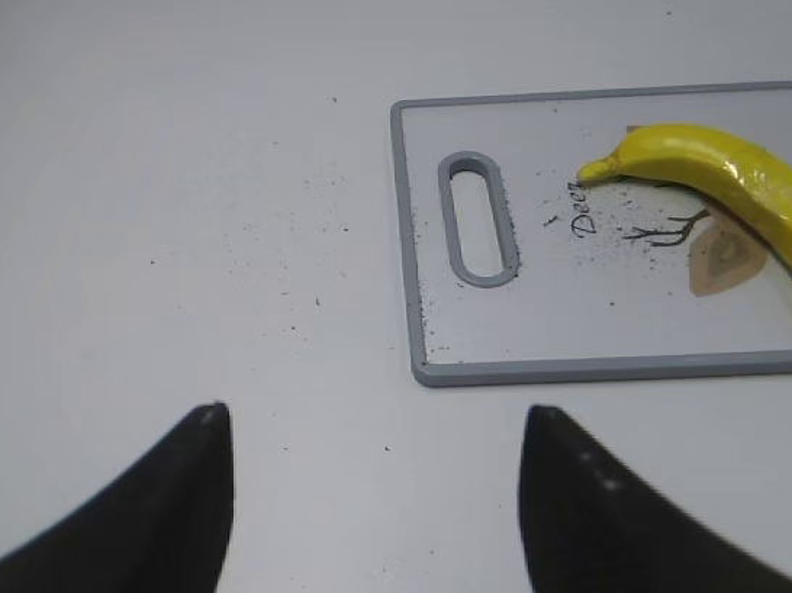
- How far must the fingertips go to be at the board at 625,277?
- The board at 625,277 is located 0.319 m from the end effector's fingertips.
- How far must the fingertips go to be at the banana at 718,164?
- The banana at 718,164 is located 0.370 m from the end effector's fingertips.
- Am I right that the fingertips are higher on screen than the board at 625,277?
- No.
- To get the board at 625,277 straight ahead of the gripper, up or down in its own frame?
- For pointing at the board at 625,277, the required vertical shift in gripper coordinates is down.
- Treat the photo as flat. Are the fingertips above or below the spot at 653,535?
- In the photo, the fingertips are above the spot at 653,535.
